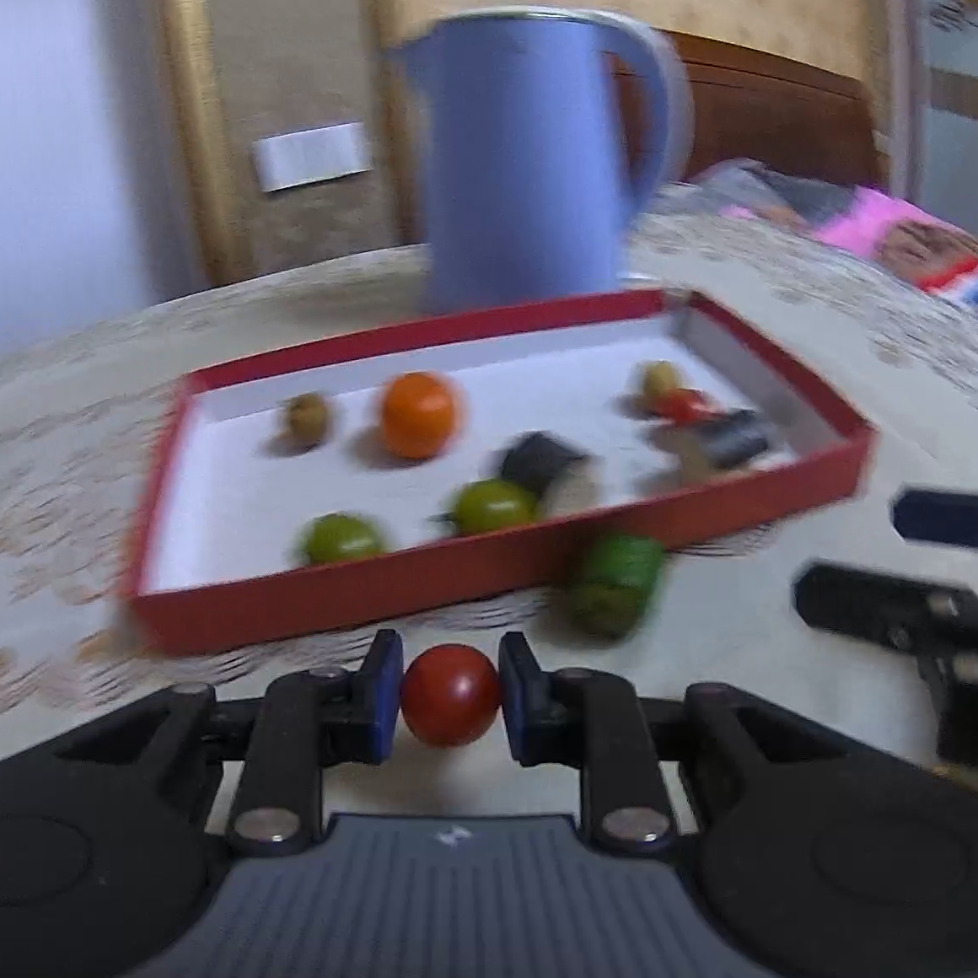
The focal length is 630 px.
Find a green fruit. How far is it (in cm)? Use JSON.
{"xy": [614, 585], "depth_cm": 19.4}
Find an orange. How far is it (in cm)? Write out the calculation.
Pixel: (417, 415)
Opposite edges: (421, 372), (421, 460)
Span in pixels = 460 - 372 = 88 px
Physical span: about 4.2 cm
Depth = focal length * physical span / span in pixels = 630 * 4.2 / 88 = 30.1 cm
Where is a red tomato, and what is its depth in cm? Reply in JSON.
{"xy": [449, 707], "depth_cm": 12.1}
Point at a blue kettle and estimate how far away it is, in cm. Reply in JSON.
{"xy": [525, 166], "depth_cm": 37.1}
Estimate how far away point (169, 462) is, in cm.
27.8
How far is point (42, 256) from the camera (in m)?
0.813
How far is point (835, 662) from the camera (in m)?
0.181
